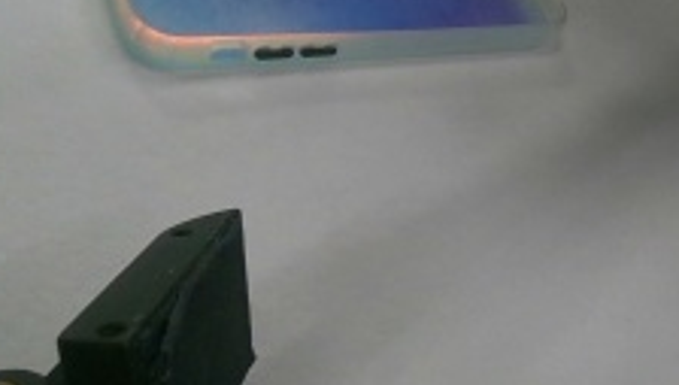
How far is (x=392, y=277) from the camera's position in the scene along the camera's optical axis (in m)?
0.164

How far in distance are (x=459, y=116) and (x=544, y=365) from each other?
7.9cm

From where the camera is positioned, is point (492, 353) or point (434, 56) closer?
point (492, 353)

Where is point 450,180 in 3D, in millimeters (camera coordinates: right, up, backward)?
(32, 3, -186)

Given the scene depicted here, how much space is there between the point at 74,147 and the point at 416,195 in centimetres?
8.5

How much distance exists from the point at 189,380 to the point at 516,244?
0.124 meters

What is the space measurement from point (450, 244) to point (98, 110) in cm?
9.3

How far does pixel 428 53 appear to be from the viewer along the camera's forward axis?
0.211 meters

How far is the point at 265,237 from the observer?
0.520ft

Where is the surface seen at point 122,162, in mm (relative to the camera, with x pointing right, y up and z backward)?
(-49, 7, -157)

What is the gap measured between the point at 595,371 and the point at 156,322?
0.448 ft

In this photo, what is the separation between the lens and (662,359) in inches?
7.01

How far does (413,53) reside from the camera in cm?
20.9

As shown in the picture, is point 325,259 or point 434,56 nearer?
point 325,259

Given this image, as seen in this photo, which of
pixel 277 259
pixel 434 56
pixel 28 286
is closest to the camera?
pixel 28 286

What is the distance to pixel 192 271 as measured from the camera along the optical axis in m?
0.081

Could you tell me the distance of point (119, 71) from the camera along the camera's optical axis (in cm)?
17.0

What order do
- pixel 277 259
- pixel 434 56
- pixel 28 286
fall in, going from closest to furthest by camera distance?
1. pixel 28 286
2. pixel 277 259
3. pixel 434 56

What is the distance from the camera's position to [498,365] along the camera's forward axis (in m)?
0.160

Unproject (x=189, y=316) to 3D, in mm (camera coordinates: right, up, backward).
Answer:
(-17, -15, -78)

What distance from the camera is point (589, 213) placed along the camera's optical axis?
0.198 meters

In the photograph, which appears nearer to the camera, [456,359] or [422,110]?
[456,359]
